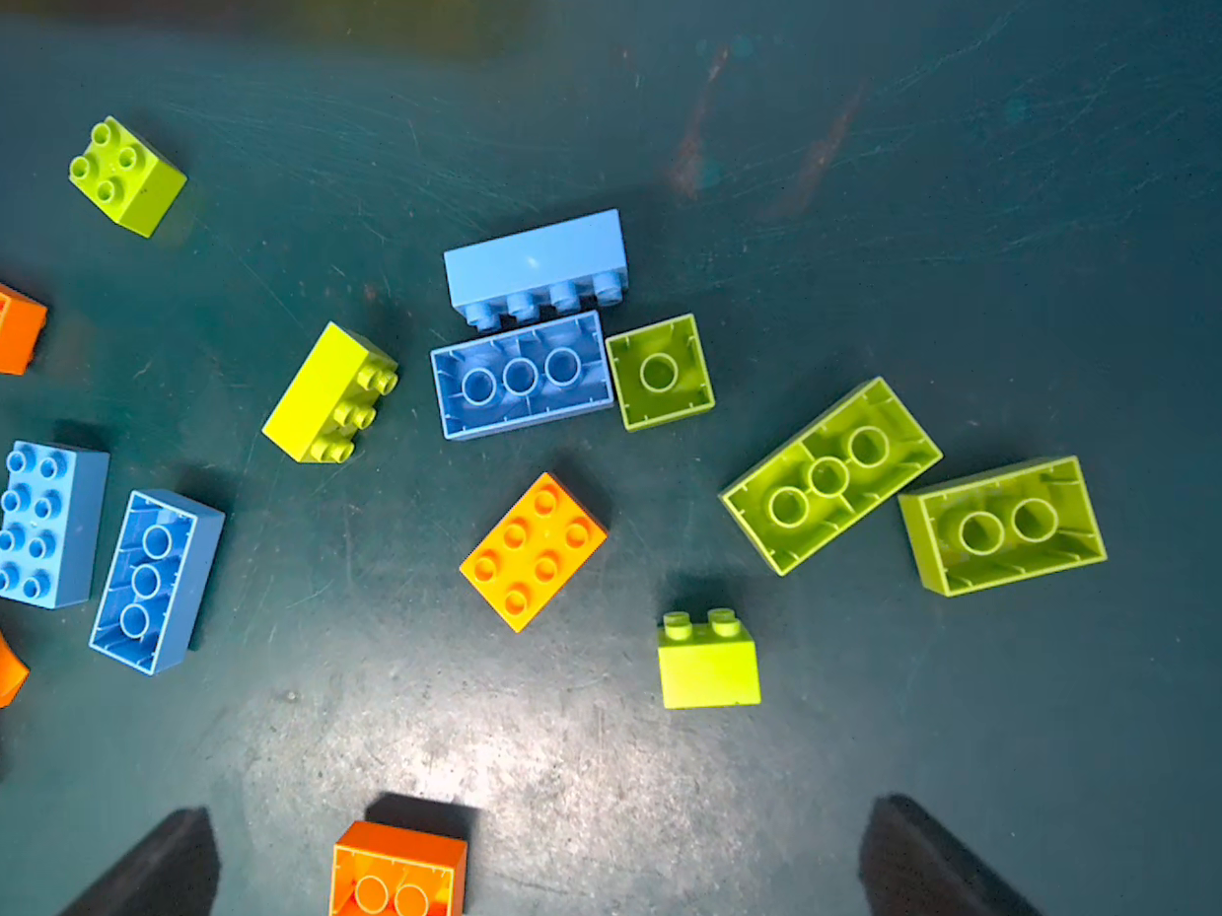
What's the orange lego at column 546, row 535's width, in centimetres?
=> Roughly 3.2 cm.
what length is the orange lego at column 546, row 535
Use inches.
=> Best guess, 1.9 in.
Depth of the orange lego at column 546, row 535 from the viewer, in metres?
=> Close to 0.245 m.
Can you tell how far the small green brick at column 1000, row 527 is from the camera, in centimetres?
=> About 21.4 cm.
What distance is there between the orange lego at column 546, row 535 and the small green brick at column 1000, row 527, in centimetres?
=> The distance is about 14.7 cm.
